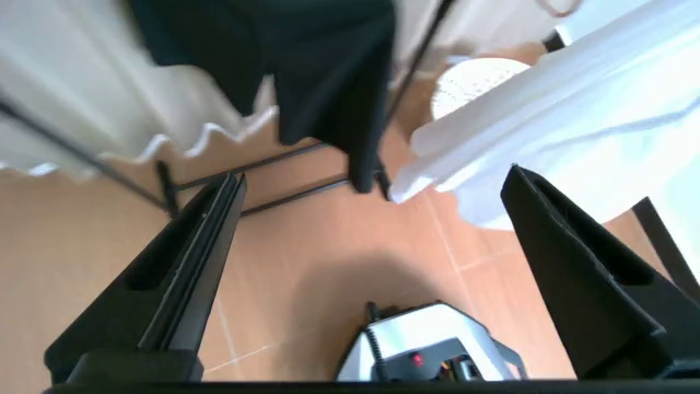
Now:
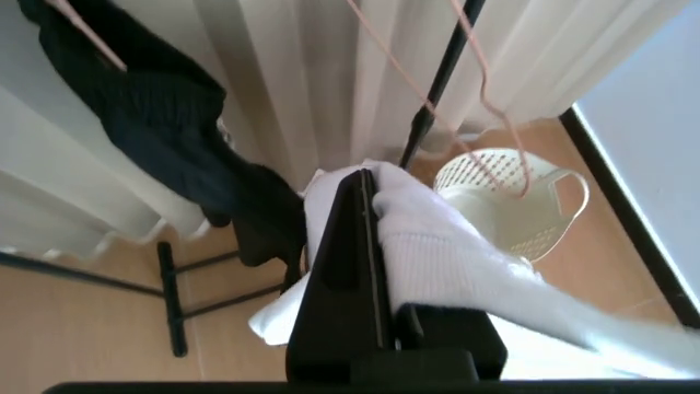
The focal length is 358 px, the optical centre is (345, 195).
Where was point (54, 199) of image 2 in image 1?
[51, 100]
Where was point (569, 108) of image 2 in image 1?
[552, 30]
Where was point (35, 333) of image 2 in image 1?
[35, 252]
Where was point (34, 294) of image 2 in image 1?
[27, 215]
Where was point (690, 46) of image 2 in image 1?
out of view
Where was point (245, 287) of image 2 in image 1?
[248, 203]
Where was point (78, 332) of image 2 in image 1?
[80, 249]
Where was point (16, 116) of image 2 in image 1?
out of view
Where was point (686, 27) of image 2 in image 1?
out of view
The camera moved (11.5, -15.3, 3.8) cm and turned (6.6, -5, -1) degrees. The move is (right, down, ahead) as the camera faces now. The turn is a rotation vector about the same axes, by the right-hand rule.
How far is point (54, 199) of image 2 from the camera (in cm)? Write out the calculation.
In image 1: (51, 100)
Lens distortion: small
Corrected for the turn = (51, 100) rotated by (-6.6, 5, 1) degrees = (107, 143)
Disparity in y = 143 - 199 = -56 px
Pixels from centre = 143 - 195 = -52 px
Depth = (focal length * move down - pixels from centre * move ahead) / disparity = (358 * (-15.3) - (-52) * 3.8) / (-56) = (-5477.4 - (-197.6)) / (-56) = -5279.8 / (-56) = 94.3 cm
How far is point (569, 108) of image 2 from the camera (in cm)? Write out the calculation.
In image 1: (552, 30)
Lens distortion: small
Corrected for the turn = (552, 30) rotated by (-6.6, 5, 1) degrees = (588, 74)
Disparity in y = 74 - 108 = -34 px
Pixels from centre = 74 - 195 = -121 px
Depth = (focal length * move down - pixels from centre * move ahead) / disparity = (358 * (-15.3) - (-121) * 3.8) / (-34) = (-5477.4 - (-459.8)) / (-34) = -5017.6 / (-34) = 147.6 cm
